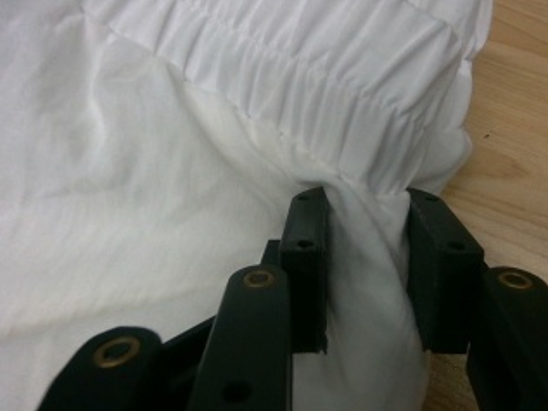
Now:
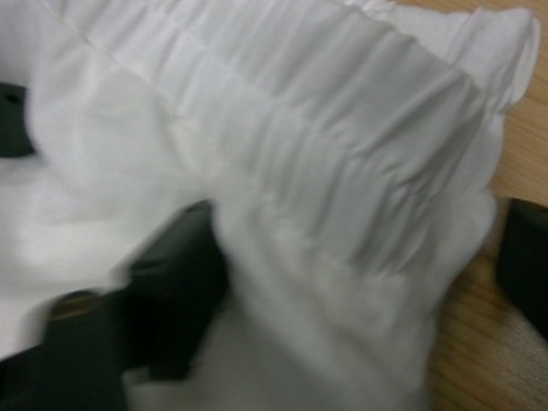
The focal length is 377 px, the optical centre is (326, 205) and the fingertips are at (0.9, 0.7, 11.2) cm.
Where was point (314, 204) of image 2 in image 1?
[334, 139]
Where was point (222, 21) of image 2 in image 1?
out of view
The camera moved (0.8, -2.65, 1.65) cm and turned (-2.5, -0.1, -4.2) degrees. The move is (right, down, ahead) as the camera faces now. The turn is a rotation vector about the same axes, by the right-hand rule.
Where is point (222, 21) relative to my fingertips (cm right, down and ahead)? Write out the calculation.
In image 1: out of view, so can't triangulate
Depth ~ 11.0 cm
Right of the camera = (x - centre x) * depth / focal length = (222 - 326) * 11.0 / 377 = -3.0 cm
Down from the camera = (y - centre y) * depth / focal length = (21 - 205) * 11.0 / 377 = -5.4 cm
From the fingertips = (right, down, depth) - fingertips = (-3.0, -5.4, 11.0) - (0.9, 0.7, 11.2) = (-3.9, -6.1, -0.2) cm
If I closed now, would that point be between the fingertips? no
